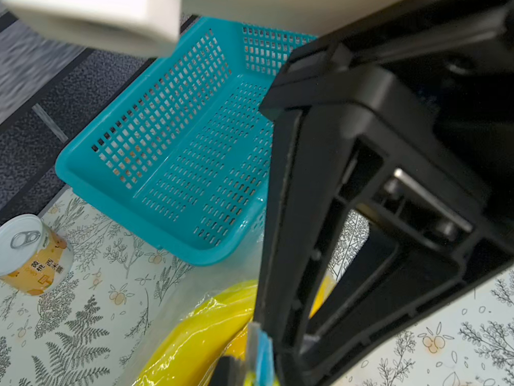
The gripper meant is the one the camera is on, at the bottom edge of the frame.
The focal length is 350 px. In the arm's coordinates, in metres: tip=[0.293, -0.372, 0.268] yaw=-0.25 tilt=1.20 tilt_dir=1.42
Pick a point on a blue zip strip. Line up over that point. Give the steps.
Blue zip strip: at (264, 359)
Where the gripper would land: (249, 370)
Gap right in the picture ~ 0.006 m
Gap up in the picture ~ 0.000 m
Picture right, in the arm's axes = (cos(yaw), sin(yaw)) = (cos(-0.25), sin(-0.25)) = (0.969, -0.247)
Picture up, in the arm's axes = (-sin(yaw), cos(yaw)) = (0.247, 0.969)
Move = gap right * picture right + gap up * picture up = 0.006 * (0.969, -0.247) + 0.000 * (0.247, 0.969) = (0.006, -0.001) m
Goal = tip + move = (0.293, -0.372) + (0.006, -0.001) = (0.299, -0.373) m
Length of the move = sqrt(0.006**2 + (-0.001)**2) = 0.006 m
Lined up before the move (within 0.02 m)? 0.006 < 0.02, so yes
